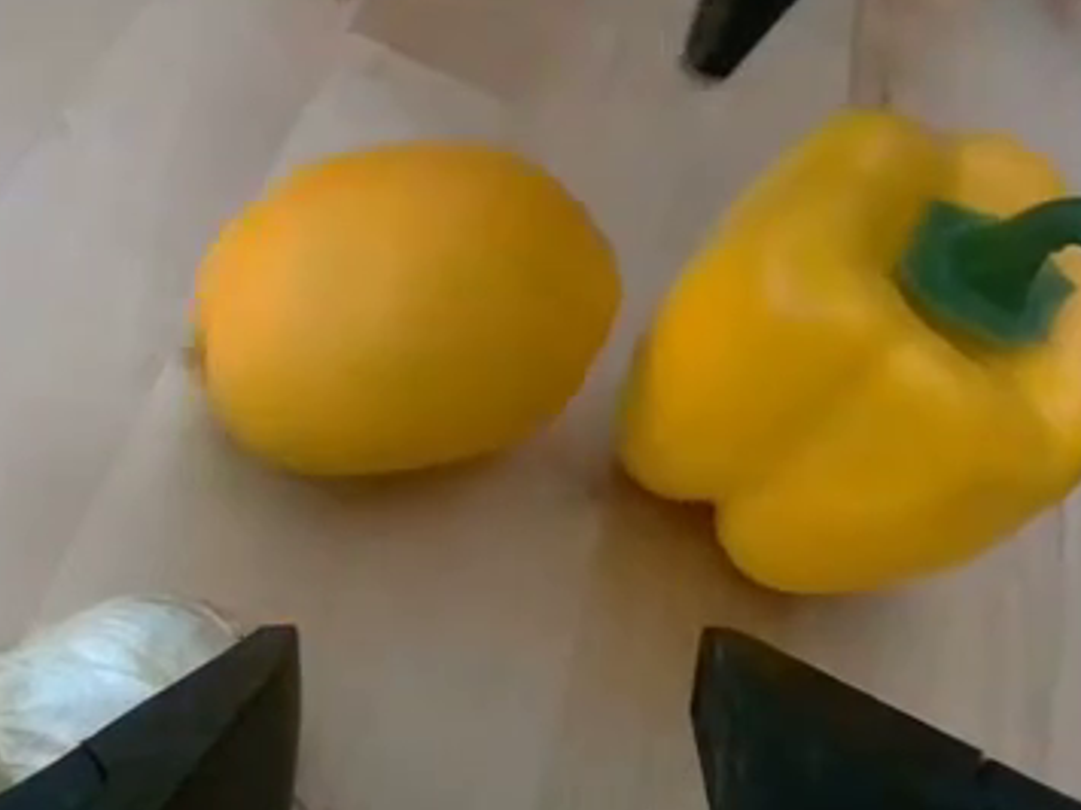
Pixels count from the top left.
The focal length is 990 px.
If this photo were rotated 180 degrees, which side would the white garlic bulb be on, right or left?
Right
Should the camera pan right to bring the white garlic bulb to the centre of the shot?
No
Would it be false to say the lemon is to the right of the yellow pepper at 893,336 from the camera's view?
Yes
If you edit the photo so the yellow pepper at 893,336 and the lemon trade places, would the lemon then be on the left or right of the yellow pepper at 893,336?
Right
